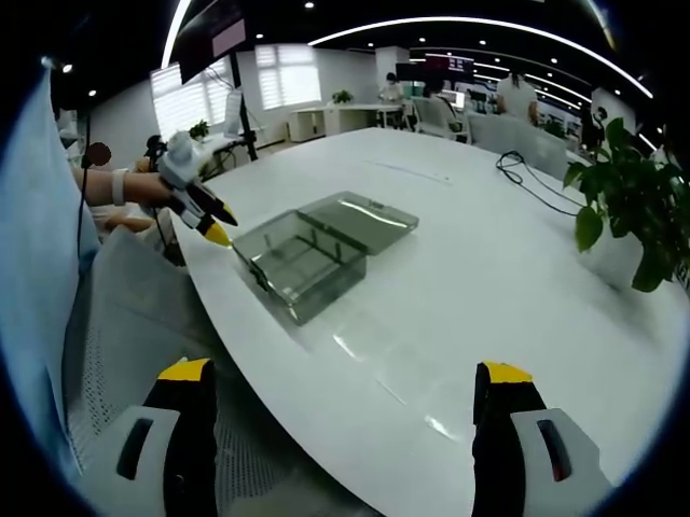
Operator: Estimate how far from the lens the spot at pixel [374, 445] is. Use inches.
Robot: Estimated at 5.7 inches.
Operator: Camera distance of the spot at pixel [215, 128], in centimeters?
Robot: Somewhere near 330.6 centimeters.
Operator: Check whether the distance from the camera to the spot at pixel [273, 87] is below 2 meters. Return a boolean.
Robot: false
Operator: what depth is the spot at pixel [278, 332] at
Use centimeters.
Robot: 23.9 centimeters.
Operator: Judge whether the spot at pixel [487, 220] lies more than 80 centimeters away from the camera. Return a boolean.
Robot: false
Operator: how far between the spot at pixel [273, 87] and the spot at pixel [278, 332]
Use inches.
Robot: ~206.2 inches
